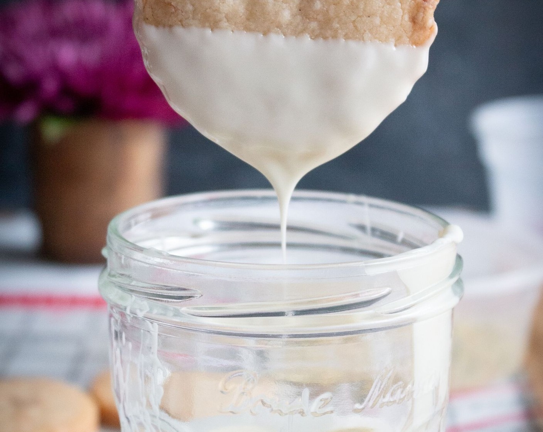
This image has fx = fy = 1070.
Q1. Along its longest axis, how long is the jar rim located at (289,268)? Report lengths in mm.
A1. Probably 74 millimeters.

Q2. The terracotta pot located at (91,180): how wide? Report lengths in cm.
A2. Maybe 6.8 centimeters.

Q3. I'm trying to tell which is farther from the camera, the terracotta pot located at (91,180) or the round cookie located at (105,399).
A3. The terracotta pot is deeper.

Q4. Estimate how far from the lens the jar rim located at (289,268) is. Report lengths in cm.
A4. The depth is 20.8 centimeters.

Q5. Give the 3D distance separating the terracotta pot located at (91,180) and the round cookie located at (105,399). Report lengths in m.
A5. Straight line: 0.161 meters.

